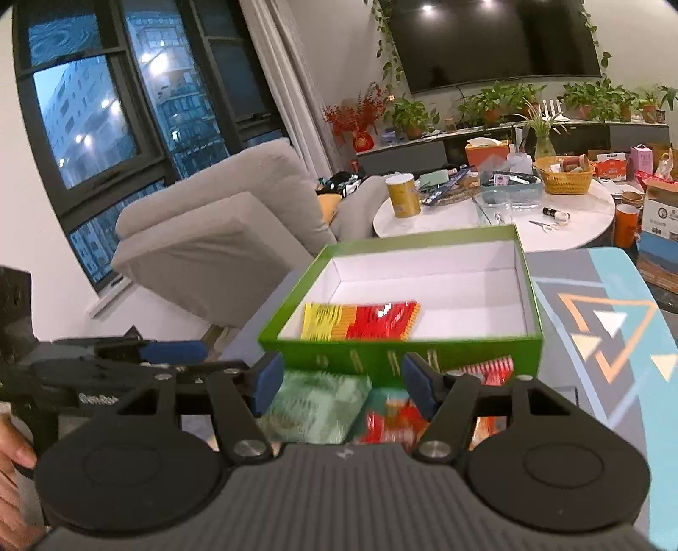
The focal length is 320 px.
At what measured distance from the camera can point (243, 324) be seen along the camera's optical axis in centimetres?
100.7

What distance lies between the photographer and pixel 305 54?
2.064m

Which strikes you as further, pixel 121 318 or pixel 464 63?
pixel 464 63

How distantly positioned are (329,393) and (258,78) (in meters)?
2.403

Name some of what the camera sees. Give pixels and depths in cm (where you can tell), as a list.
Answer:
- round white table (453, 217): 82.6 cm
- grey sofa (211, 237): 54.6 cm
- green box (398, 352)
- pale green packet (316, 405): 25.9 cm

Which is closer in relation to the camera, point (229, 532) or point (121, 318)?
point (229, 532)

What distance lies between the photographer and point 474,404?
0.239 feet

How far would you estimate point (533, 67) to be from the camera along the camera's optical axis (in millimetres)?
1592

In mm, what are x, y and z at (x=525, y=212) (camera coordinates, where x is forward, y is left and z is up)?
(715, -476, 180)

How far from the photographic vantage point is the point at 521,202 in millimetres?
737

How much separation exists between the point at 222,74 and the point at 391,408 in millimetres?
2183

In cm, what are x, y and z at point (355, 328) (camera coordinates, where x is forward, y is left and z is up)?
(32.7, -1.2, -4.9)

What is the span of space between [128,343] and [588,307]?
45.7 centimetres

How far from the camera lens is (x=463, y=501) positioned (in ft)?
0.130

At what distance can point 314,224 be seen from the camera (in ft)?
2.279

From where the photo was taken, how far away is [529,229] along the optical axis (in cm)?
64.8

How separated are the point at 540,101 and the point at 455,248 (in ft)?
7.396

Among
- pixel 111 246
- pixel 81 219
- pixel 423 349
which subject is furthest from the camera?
pixel 111 246
